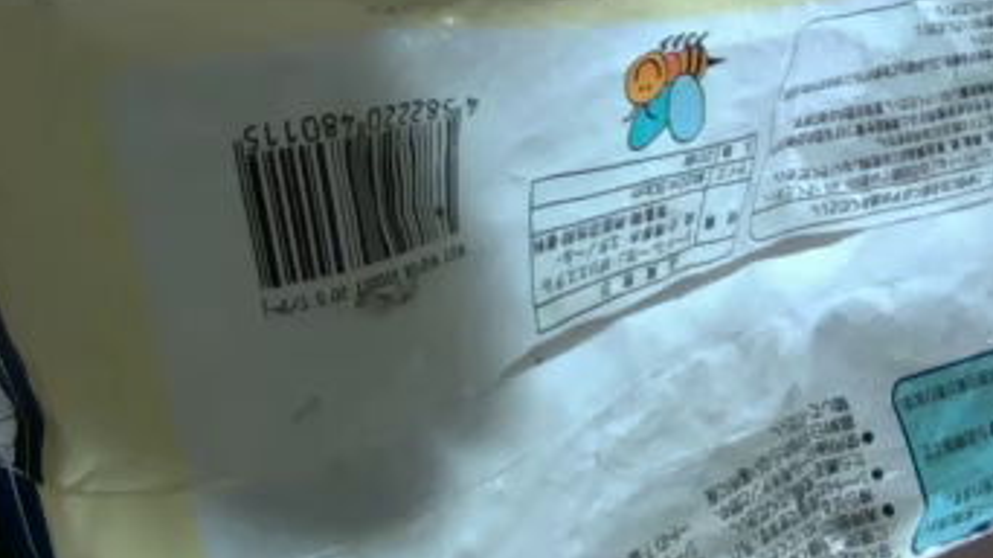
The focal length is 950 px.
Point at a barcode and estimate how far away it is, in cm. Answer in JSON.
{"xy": [349, 199], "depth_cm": 10.0}
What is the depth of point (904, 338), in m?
0.16
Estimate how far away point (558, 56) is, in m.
0.11
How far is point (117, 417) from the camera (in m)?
0.09
